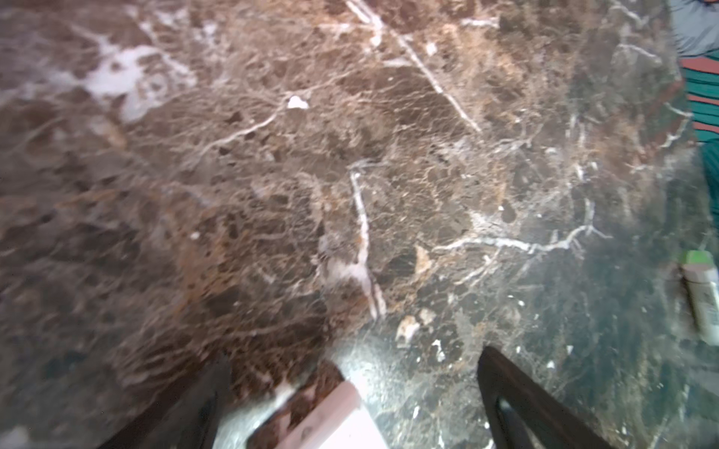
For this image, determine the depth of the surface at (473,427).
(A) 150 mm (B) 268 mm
(A)
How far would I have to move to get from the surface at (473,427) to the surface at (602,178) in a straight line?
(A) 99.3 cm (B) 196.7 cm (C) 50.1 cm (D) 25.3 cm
(D)
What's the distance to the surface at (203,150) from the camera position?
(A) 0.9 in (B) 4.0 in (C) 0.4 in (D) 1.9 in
(B)
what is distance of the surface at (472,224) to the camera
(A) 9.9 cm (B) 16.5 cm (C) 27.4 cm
(B)
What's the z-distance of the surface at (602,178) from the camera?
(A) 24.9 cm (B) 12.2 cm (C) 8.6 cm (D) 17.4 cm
(A)
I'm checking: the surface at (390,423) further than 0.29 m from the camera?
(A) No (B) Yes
(A)
